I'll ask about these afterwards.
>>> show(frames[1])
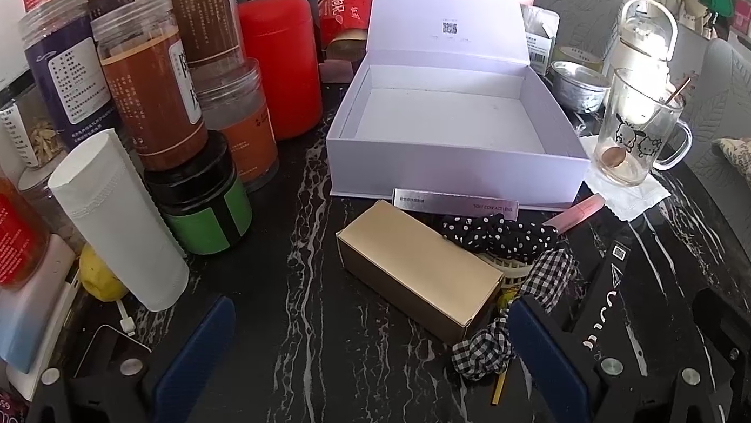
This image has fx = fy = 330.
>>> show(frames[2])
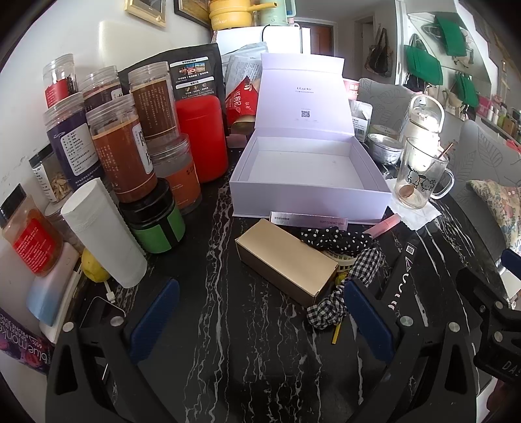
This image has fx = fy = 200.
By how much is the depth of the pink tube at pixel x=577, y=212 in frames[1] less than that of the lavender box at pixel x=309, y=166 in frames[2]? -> 13.5 cm
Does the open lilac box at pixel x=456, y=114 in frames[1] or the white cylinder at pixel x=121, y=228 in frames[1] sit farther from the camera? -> The open lilac box
